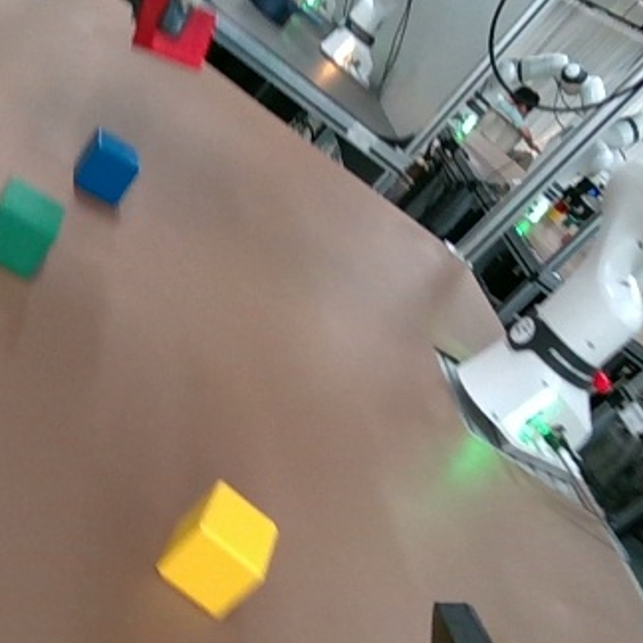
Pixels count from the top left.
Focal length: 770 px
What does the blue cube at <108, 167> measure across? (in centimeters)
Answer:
About 5.8cm.
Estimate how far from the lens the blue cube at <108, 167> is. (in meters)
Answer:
Roughly 0.773m.
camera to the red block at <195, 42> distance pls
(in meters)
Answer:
About 0.732m.
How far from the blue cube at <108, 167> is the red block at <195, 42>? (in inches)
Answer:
Around 5.9in, point to point.
